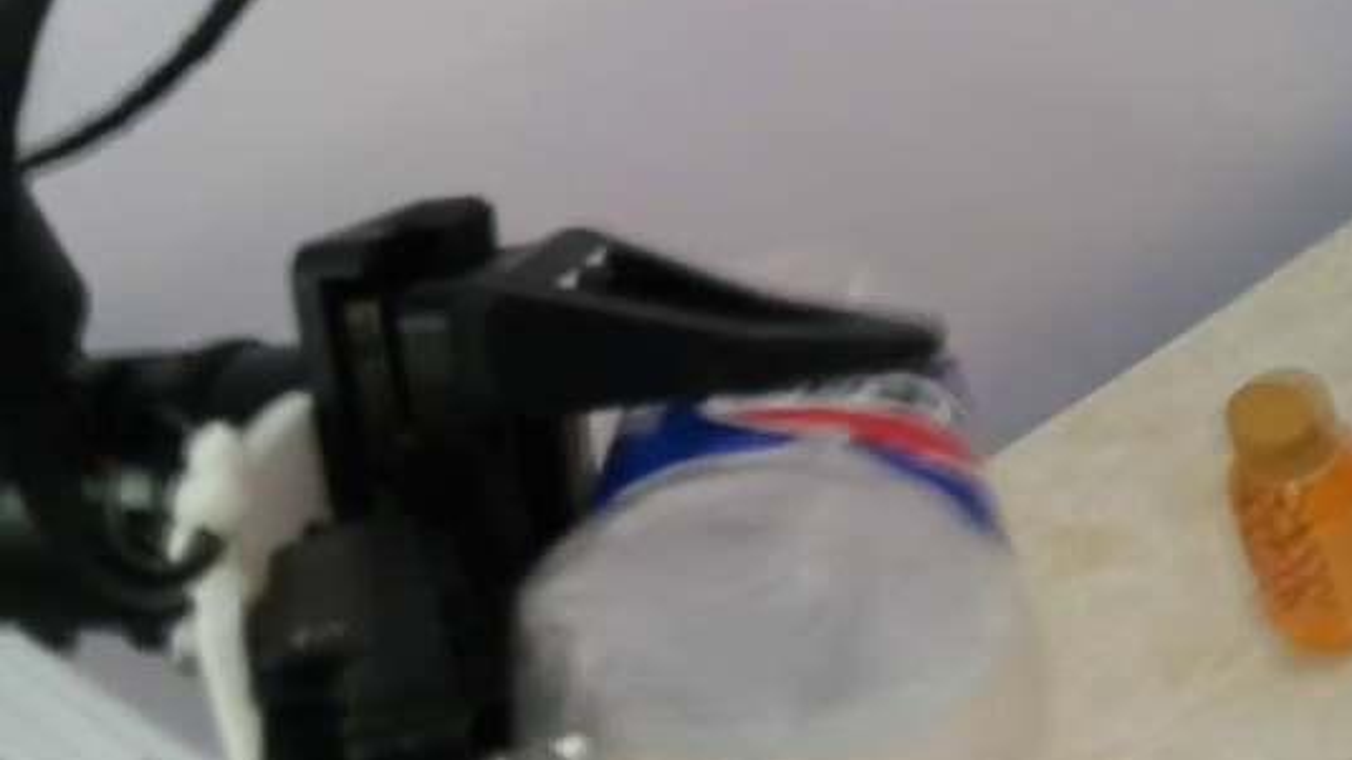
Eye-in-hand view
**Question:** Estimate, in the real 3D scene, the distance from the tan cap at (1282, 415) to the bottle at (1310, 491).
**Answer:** Roughly 1.2in

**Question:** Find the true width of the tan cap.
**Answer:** Roughly 1.5in

